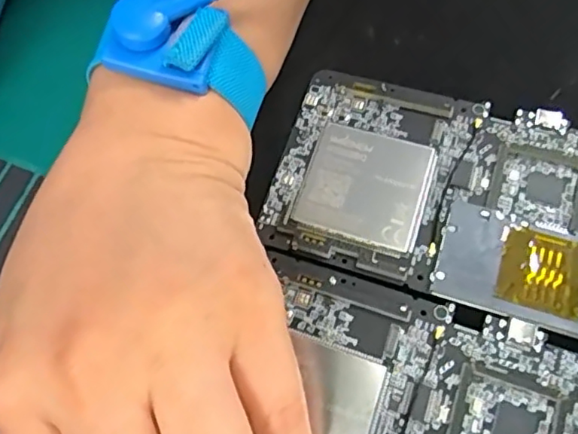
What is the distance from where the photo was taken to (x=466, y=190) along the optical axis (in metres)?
0.192

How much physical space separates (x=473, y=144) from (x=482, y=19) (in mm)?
61

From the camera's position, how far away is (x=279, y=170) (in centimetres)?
20.4

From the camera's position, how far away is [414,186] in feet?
0.634

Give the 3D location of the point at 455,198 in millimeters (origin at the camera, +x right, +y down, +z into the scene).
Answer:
(57, -7, 191)

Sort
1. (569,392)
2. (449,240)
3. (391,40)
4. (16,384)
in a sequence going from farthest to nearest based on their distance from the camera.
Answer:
(391,40), (449,240), (569,392), (16,384)

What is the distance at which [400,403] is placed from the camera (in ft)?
0.564

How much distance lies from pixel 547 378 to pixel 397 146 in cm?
8.7

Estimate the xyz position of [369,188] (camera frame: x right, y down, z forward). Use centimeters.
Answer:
(2.8, -1.0, 19.5)

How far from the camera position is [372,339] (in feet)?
0.590

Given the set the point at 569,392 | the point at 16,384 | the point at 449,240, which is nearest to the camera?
the point at 16,384

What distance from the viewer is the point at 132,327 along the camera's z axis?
0.132 m

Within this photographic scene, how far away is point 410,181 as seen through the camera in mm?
194

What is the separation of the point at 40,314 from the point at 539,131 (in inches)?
6.55

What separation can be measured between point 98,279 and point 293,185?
0.083 meters

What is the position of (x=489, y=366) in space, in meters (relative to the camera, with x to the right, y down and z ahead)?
(0.060, 0.044, 0.171)

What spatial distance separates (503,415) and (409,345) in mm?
32

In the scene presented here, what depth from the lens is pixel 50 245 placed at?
15.0cm

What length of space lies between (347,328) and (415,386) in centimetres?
2.6

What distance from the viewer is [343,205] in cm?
19.3

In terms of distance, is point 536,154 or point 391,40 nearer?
point 536,154

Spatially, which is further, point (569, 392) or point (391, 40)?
point (391, 40)

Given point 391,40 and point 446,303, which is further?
point 391,40
